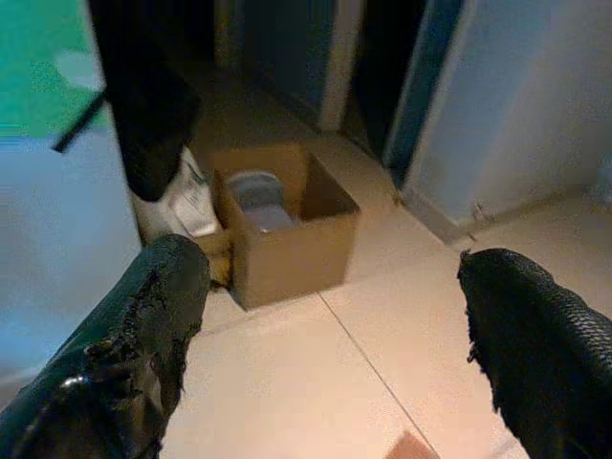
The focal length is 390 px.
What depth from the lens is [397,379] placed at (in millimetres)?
898

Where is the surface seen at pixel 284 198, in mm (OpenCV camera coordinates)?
(-65, -81, 1183)

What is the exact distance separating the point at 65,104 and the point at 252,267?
508 millimetres

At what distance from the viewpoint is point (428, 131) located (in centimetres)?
122.1

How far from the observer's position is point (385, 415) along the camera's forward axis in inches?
33.07

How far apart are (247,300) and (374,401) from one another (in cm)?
38.1

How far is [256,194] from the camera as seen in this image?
107.6 cm

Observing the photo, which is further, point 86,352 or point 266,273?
point 266,273

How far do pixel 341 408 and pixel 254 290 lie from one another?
1.105 feet

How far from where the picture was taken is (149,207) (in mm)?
821

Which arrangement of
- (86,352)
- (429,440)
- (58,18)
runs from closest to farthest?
(86,352) → (58,18) → (429,440)

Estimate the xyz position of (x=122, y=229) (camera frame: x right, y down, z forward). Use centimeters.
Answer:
(-32.2, 0.9, 68.0)

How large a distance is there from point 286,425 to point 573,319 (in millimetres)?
850

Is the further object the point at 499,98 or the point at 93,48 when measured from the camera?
the point at 499,98

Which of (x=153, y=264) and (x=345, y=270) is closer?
(x=153, y=264)

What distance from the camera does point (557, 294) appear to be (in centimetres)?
7.3

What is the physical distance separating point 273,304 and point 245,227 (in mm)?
261

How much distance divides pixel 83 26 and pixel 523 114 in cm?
101.2

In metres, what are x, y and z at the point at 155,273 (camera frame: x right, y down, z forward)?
(-0.030, 0.010, 0.076)

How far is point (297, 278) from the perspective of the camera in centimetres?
99.4

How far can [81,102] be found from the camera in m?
0.534

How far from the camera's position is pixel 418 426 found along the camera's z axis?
0.826 meters

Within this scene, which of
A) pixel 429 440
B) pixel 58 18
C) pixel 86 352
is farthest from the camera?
pixel 429 440
